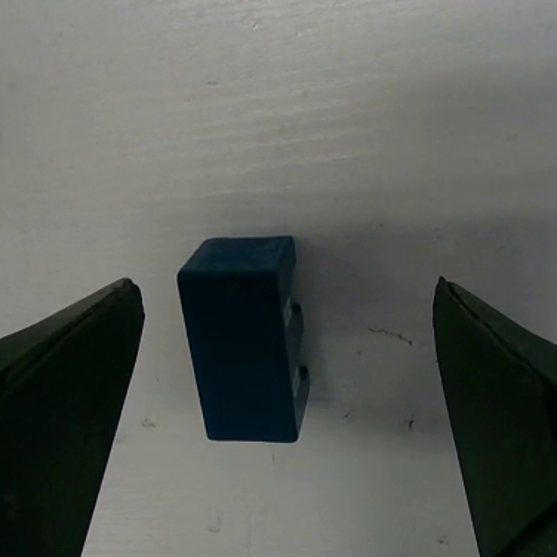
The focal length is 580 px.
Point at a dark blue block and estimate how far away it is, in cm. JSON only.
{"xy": [243, 317], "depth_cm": 16.8}
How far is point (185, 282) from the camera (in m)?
0.167
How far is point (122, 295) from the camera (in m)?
0.133
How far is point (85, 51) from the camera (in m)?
0.176
